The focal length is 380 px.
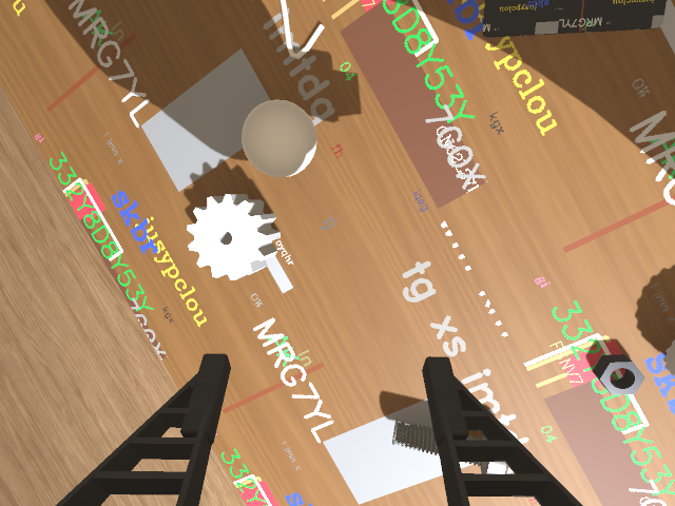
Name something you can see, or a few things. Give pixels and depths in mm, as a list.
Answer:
- nut (623, 383): 216 mm
- gear (243, 233): 231 mm
- ball (278, 138): 199 mm

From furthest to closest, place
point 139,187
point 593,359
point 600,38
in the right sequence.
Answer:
point 139,187, point 593,359, point 600,38

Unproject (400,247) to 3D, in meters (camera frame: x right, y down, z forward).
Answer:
(0.039, -0.004, 0.236)

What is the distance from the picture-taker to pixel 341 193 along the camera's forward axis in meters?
0.238

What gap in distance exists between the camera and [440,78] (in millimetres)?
217

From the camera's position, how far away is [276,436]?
27.4 centimetres

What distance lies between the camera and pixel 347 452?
0.264m

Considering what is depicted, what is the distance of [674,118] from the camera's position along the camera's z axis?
197 mm

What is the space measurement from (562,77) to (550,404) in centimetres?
18.8

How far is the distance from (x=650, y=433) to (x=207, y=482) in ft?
4.601

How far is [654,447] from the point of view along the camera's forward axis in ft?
0.730

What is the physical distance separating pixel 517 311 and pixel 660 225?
0.086m

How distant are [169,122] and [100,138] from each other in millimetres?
56

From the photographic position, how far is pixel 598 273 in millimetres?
215

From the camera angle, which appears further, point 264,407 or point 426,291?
point 264,407

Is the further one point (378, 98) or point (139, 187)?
point (139, 187)

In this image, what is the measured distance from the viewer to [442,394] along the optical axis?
118mm

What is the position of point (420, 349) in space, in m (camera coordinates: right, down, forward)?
(0.053, 0.061, 0.243)
